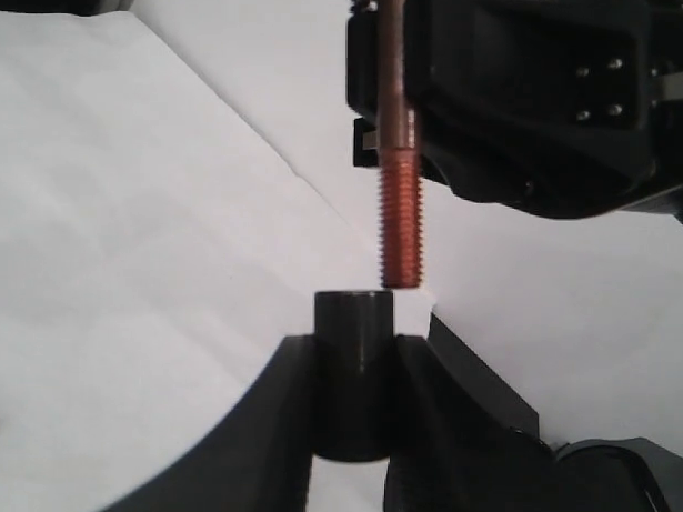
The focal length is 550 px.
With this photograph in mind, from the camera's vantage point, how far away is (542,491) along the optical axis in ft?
0.211

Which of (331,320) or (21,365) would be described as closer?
(331,320)

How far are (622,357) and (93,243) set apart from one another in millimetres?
611

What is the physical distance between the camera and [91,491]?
32.8cm

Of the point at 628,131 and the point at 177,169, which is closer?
the point at 628,131

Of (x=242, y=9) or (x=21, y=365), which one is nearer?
(x=21, y=365)

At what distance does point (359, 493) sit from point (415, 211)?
1.302 ft

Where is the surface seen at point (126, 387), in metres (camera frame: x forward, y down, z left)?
(0.385, 0.089, 0.147)

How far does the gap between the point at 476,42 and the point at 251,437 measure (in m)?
0.091

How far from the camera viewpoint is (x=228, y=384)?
0.442m

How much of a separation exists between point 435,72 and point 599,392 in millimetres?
709

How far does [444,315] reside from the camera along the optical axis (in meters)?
0.759

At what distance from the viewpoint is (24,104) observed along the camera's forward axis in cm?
50.5

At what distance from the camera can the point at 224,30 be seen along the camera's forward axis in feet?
2.404

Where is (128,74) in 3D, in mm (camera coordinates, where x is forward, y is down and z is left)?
(650, -216, 254)

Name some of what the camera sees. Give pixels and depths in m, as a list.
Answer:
- sleeve (353,319): 0.111 m
- bolt (398,208): 0.116 m

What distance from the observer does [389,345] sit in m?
0.113

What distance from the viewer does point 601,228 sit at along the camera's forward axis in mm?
643
